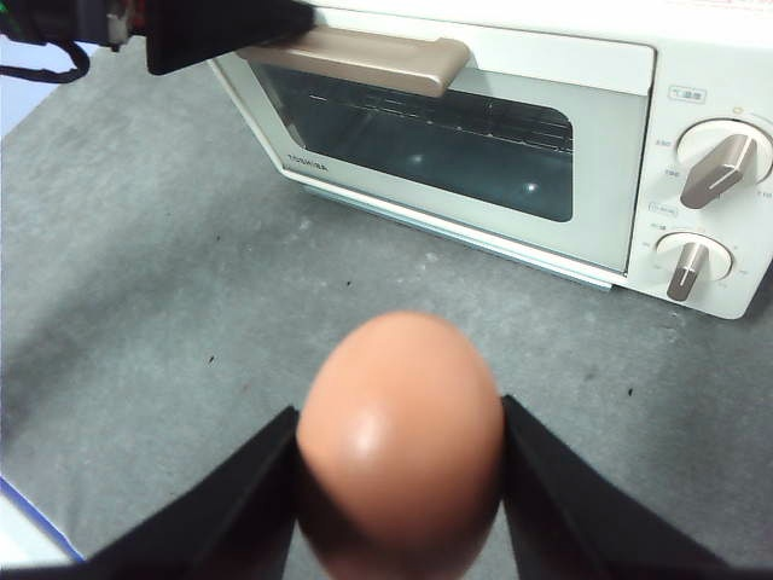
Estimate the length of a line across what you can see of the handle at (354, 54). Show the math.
True size ≈ 2.5 cm
Edges: (351, 80), (357, 31)
Size in the image = √((357 - 351)² + (80 - 31)²) = 49 px
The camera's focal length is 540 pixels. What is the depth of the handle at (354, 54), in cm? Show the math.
Depth = focal length · true size / size in the image = 540 · 2.5 / 49 = 27.6 cm
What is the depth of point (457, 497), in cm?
9.4
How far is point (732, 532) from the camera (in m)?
0.283
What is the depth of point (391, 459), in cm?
9.3
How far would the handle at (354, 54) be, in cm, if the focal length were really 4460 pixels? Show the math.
Depth = focal length · true size / size in the image = 4460 · 2.5 / 49 = 227.6 cm
